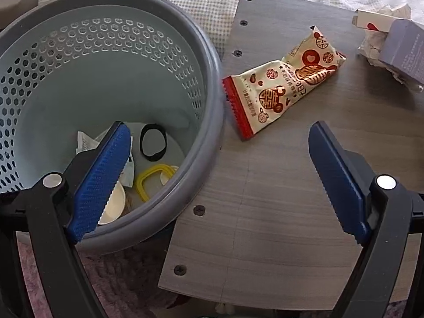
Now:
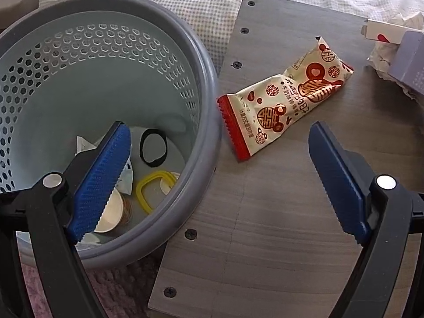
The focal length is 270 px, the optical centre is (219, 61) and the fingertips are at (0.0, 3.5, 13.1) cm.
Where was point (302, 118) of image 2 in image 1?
[300, 100]
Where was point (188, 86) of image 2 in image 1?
[191, 74]
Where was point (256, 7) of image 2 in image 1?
[253, 2]
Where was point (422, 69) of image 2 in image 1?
[410, 53]
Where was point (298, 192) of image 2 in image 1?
[300, 169]
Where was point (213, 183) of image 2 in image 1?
[218, 161]
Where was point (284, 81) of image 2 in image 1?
[282, 66]
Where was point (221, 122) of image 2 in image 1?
[225, 103]
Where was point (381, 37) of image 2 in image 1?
[370, 25]
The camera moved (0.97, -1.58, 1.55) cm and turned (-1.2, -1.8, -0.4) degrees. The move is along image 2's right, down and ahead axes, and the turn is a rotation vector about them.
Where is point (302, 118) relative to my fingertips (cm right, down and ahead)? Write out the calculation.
Match in image 1: (300, 100)
Lens distortion: small
With the camera's turn undone = (300, 100) rotated by (1.2, 1.8, 0.4) degrees = (309, 95)
Parallax in y = 95 - 118 = -23 px
Pixels from centre = 95 - 61 = 34 px
Depth = (focal length × move down - pixels from centre × move ahead) / parallax = (270 × (-1.58) - 34 × 1.55) / (-23) = (-426.6 - 52.7) / (-23) = -479.3 / (-23) = 20.8 cm
Right of the camera ≈ 6.8 cm
Down from the camera ≈ 4.7 cm
Offset = (right, down, depth) - fingertips = (6.8, 4.7, 20.8) - (0.0, 3.5, 13.1) = (6.8, 1.2, 7.7) cm
Would closing now pinch that exact spot? no
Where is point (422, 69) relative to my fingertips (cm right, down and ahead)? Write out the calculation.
Match in image 1: (410, 53)
Lens distortion: too large to triangulate
Depth ≈ 16.6 cm
Right of the camera ≈ 15.8 cm
Down from the camera ≈ 0.6 cm
Offset = (right, down, depth) - fingertips = (15.8, 0.6, 16.6) - (0.0, 3.5, 13.1) = (15.8, -2.9, 3.5) cm
Would closing now pinch that exact spot? no
